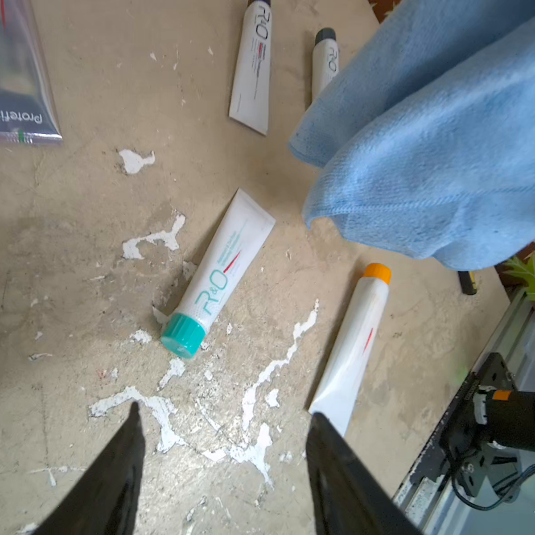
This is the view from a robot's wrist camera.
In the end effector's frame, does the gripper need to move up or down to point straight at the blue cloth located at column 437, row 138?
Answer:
Up.
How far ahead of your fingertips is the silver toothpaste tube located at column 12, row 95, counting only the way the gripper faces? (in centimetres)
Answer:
17.6 cm.
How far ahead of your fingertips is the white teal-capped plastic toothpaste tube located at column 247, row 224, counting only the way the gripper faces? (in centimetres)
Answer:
20.4 cm.
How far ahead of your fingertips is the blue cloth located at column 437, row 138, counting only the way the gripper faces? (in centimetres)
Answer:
10.6 cm.
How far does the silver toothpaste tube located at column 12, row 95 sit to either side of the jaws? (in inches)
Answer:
6.1 in left.
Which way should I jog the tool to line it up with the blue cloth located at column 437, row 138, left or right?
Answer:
Right.
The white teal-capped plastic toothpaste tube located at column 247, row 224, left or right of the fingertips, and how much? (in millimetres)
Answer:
16 mm right.
